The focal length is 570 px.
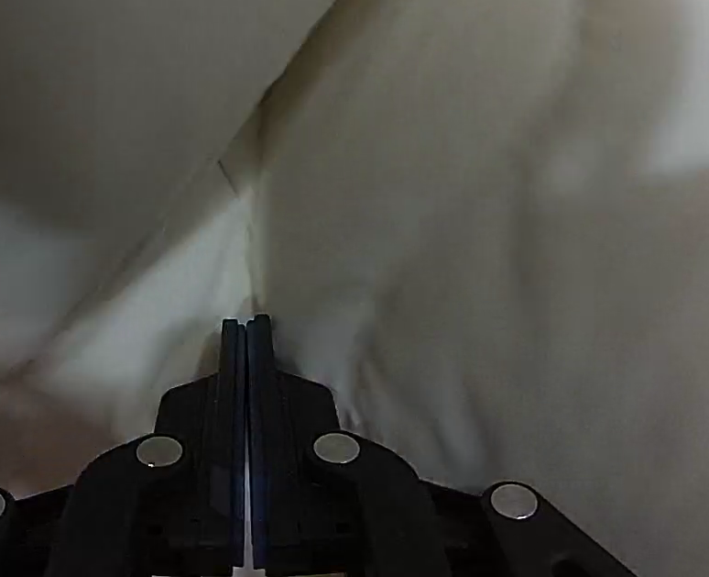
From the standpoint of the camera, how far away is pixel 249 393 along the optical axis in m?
0.10

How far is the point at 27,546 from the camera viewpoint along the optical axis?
0.06 m

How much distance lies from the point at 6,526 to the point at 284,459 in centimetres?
4.1

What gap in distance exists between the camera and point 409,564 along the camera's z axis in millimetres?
62

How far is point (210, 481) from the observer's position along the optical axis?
0.08 m

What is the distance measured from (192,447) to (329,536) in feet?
0.08

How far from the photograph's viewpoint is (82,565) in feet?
0.18

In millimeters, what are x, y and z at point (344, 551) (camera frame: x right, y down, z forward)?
(0, 37, 74)

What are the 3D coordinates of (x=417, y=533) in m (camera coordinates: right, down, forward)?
(0.009, 0.031, 0.067)

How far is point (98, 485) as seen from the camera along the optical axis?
66mm

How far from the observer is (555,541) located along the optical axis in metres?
0.07

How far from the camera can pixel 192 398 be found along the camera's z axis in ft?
0.30

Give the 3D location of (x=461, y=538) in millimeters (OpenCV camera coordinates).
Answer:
(16, 35, 74)

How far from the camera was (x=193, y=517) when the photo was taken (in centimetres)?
7.2
